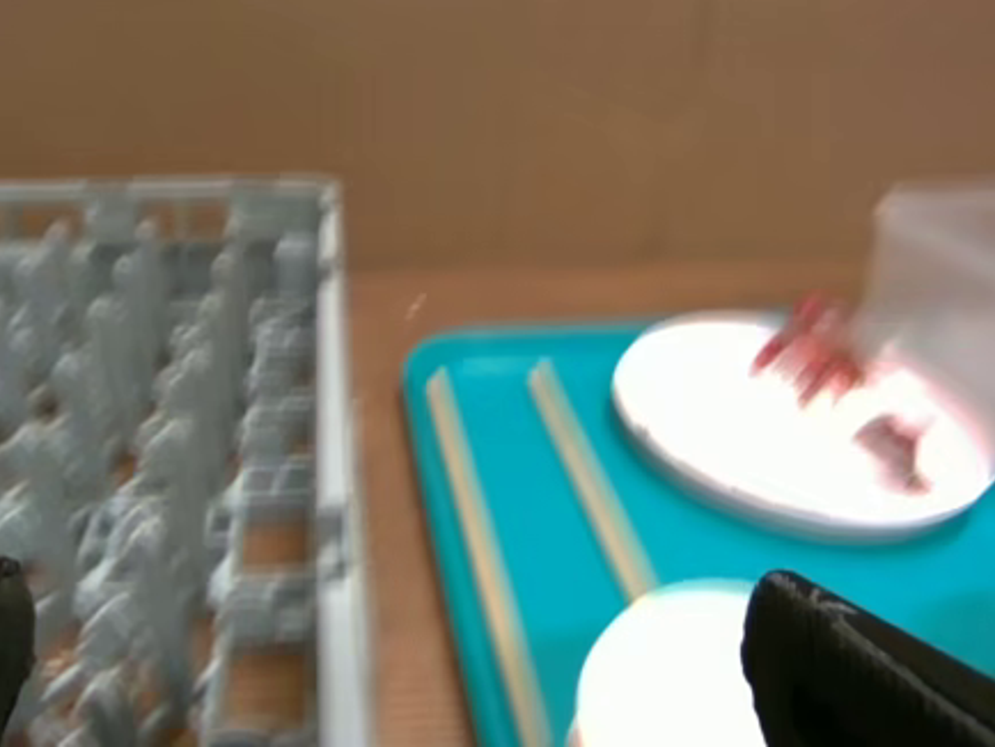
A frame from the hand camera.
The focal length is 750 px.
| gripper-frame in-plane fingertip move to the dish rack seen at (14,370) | left by 21 centimetres, down by 12 centimetres |
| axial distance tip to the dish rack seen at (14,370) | 29 centimetres |
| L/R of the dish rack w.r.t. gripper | left |
